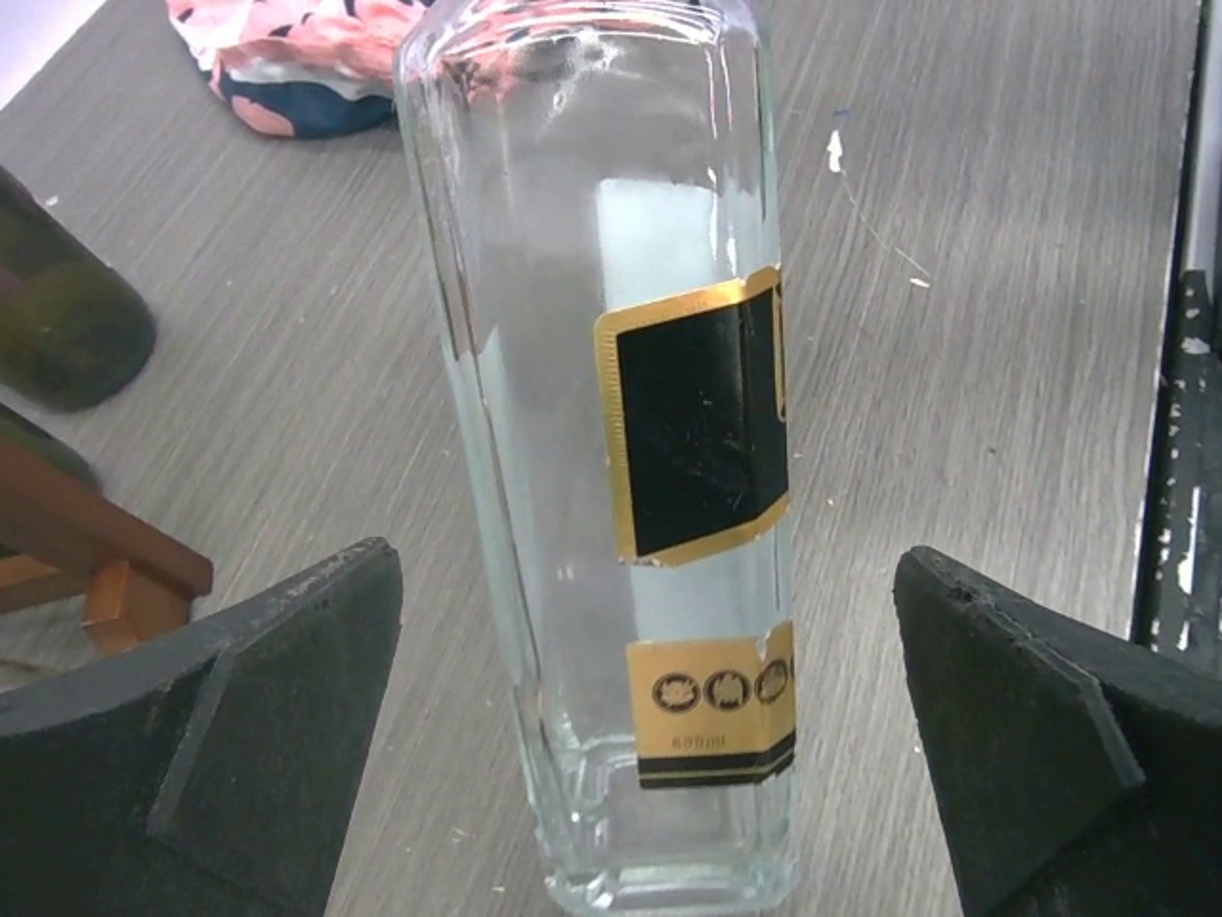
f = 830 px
Input: What's the black-and-gold label at pixel column 686, row 348's width (inches)? Answer in JSON.
Output: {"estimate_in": 1.4}
Input: What depth does the camera see the black-and-gold label at pixel column 686, row 348 at (inches)? Answer in JSON.
Output: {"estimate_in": 5.9}
Input: What's the range from the camera to the bottle at pixel column 585, row 109 (inches)? Answer in JSON.
Output: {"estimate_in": 5.5}
Input: How long is it, the black-and-gold label at pixel column 686, row 348 (inches)? Answer in JSON.
Output: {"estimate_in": 2.0}
